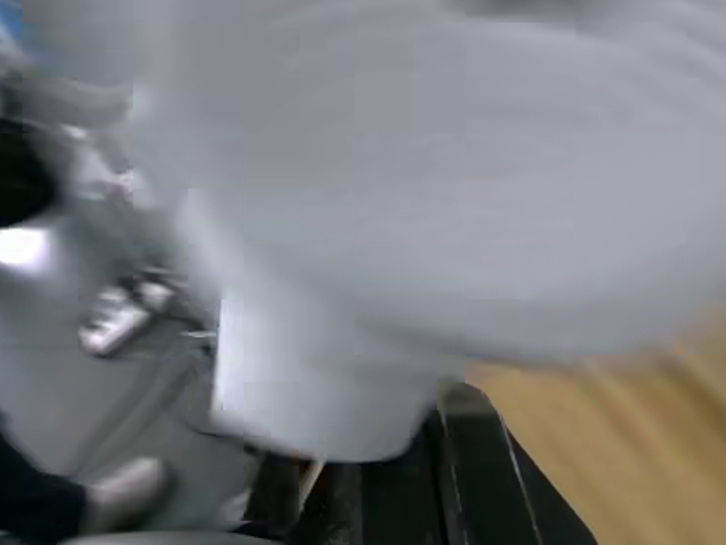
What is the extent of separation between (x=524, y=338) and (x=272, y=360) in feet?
0.08

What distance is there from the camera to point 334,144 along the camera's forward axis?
62 millimetres

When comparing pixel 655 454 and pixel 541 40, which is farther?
pixel 655 454

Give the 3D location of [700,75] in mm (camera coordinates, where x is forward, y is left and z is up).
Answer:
(58, -28, 16)

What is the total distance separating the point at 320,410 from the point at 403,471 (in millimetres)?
11

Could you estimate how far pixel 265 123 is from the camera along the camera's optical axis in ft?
0.20

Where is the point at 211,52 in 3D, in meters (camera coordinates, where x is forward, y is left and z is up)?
(0.062, 0.013, 0.019)

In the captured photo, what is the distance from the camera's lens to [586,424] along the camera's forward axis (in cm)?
37.6

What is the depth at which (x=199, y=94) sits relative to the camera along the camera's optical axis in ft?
0.21

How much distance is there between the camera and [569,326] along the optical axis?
64 mm

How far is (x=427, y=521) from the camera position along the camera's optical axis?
6.4cm

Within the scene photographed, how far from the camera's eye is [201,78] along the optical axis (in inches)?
2.46

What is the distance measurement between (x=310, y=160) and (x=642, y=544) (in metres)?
0.33

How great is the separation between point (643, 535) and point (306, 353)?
0.32 metres

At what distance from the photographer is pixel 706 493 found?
0.33m

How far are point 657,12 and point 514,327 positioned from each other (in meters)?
0.03

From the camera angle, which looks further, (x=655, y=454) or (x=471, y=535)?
(x=655, y=454)

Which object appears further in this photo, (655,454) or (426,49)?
(655,454)

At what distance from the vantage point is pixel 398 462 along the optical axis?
0.225ft

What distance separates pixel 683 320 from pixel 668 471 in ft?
1.06

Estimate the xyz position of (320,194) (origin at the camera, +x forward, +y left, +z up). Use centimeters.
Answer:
(6.3, 0.4, 0.7)
